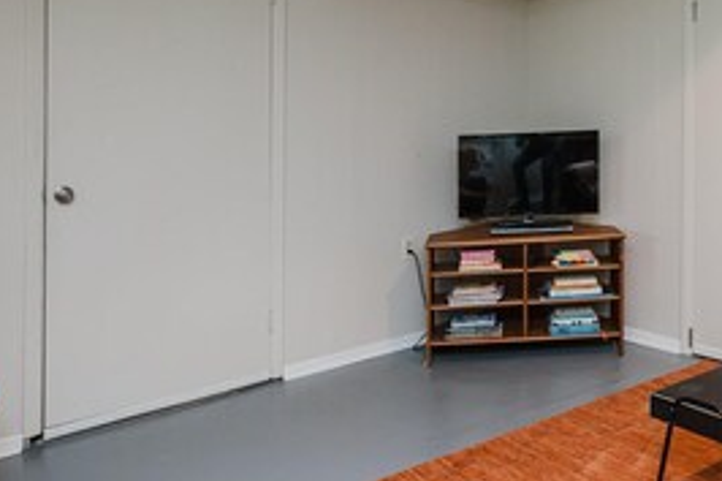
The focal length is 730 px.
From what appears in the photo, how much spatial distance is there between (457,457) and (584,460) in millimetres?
506

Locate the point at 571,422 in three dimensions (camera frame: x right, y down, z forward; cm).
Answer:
(95, 79, 331)

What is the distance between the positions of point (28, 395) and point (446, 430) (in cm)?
180

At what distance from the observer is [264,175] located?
4031 millimetres

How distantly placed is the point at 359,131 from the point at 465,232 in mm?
900

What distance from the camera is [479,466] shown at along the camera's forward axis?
9.84 ft

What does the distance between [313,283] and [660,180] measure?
2.07 metres

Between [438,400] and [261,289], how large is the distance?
1.10 m

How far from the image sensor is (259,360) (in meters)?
4.17

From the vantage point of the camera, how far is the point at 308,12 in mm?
4010

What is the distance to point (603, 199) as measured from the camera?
14.7ft

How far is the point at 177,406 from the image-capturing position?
3.98m

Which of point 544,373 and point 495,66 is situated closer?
point 544,373

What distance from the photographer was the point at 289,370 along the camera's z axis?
4.26 m

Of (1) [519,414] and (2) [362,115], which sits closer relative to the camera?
(1) [519,414]

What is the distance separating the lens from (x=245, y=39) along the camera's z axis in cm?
386

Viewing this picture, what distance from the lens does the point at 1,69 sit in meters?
3.39

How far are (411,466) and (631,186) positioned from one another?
2.20 m

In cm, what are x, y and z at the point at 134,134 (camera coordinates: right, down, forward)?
(-103, -53, 370)

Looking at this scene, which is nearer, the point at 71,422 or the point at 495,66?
the point at 71,422

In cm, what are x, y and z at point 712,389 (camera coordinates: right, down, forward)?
(125, 53, 253)
